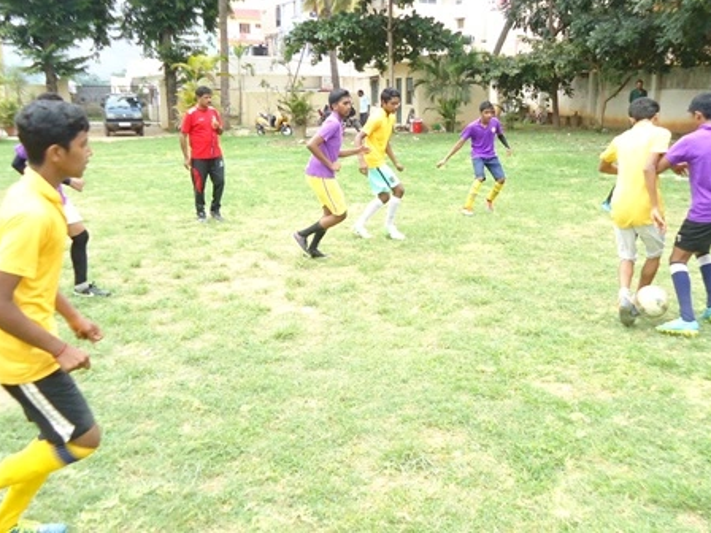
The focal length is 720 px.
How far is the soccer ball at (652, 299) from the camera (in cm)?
510.2
